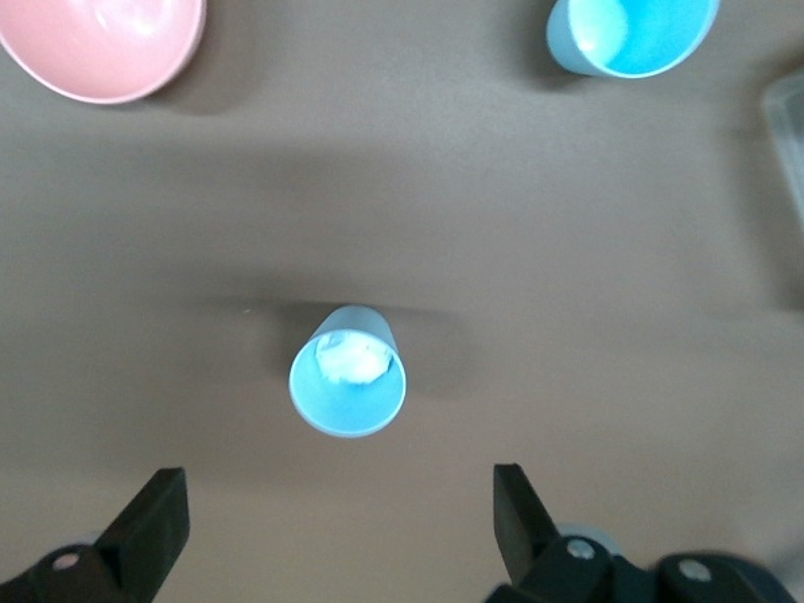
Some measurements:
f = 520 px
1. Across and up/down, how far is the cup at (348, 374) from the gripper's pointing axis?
Left by 0.9 centimetres, down by 4.1 centimetres
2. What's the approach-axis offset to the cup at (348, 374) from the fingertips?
Roughly 24.0 centimetres
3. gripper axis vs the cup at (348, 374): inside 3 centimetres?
No
